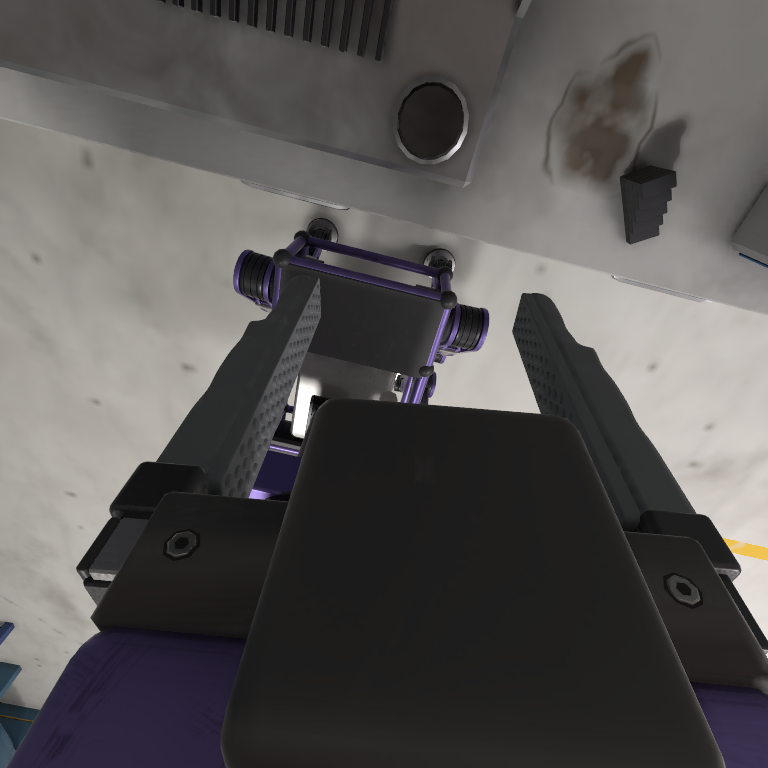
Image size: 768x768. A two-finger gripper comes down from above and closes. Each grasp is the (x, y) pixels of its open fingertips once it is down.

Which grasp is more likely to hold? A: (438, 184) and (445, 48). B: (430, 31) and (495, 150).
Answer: A

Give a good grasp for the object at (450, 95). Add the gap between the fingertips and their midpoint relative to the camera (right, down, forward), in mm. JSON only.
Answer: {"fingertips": [[392, 155], [471, 87]], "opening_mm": 65, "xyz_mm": [32, -179, 295]}

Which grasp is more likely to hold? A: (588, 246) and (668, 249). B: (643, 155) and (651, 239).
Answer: B

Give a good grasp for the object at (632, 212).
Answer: [[614, 218], [674, 197]]

